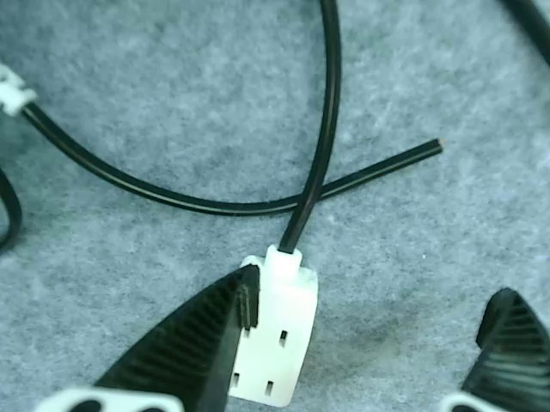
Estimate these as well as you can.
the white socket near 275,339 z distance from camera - 0.134 m
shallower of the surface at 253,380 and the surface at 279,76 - the surface at 279,76
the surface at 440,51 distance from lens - 0.106 m
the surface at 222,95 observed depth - 0.111 m
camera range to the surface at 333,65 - 0.101 m
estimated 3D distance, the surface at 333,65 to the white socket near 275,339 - 0.090 m
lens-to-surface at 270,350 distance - 0.135 m
